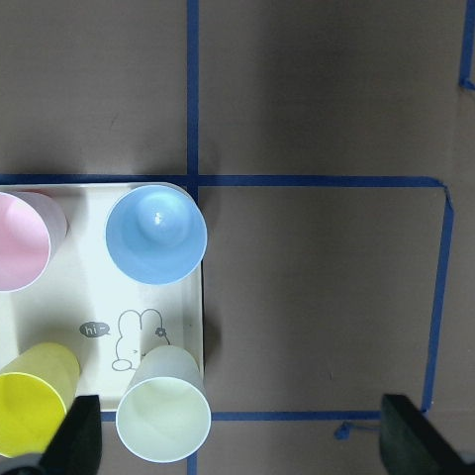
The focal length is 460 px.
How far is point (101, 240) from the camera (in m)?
0.428
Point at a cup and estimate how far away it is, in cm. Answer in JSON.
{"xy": [163, 413], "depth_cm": 43.3}
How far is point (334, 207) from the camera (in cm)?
42.7
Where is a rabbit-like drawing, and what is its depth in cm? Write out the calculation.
Location: (138, 327)
Opposite edges: (117, 340), (167, 338)
Span in pixels = sqrt((167 - 117)^2 + (340 - 338)^2) = 50 px
Actual span ≈ 4.8 cm
Depth = focal length * actual span / span in pixels = 460 * 4.8 / 50 = 44.2 cm
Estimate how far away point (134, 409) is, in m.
0.413
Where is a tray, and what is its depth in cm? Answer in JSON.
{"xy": [82, 306], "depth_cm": 44.0}
